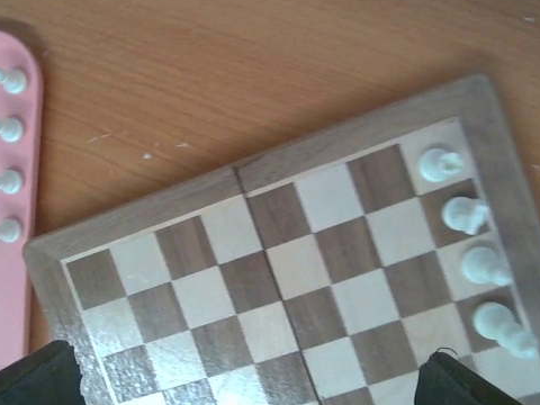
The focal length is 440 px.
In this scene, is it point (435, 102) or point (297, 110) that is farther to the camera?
point (297, 110)

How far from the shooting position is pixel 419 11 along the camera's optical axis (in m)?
0.263

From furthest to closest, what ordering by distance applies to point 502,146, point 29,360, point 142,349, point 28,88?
point 28,88
point 142,349
point 502,146
point 29,360

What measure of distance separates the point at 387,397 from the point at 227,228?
13.1 cm

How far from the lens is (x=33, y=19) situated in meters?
0.281

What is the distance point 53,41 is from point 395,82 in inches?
8.57

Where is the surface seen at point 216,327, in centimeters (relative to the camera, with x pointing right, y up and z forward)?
(-3.1, -7.3, 25.4)

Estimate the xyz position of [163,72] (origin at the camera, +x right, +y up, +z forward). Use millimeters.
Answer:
(-67, 82, 276)

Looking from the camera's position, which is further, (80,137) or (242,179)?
(80,137)

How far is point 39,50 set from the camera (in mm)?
282

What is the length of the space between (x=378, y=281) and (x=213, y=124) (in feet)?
0.446

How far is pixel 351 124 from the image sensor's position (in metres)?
0.244

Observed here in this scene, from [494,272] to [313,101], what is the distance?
0.139 metres

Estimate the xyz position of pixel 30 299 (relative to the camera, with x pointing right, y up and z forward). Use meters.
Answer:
(-0.159, -0.065, 0.282)

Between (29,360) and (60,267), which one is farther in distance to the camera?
(60,267)

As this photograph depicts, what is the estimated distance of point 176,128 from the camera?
0.908ft

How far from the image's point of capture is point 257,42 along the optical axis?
27.1 cm

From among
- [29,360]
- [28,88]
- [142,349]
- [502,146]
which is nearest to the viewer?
[29,360]

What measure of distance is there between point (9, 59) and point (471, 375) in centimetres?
31.4

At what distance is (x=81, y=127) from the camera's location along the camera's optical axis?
282mm

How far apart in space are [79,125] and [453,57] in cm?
23.4

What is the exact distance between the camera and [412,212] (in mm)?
243

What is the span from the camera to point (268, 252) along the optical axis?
0.249 meters
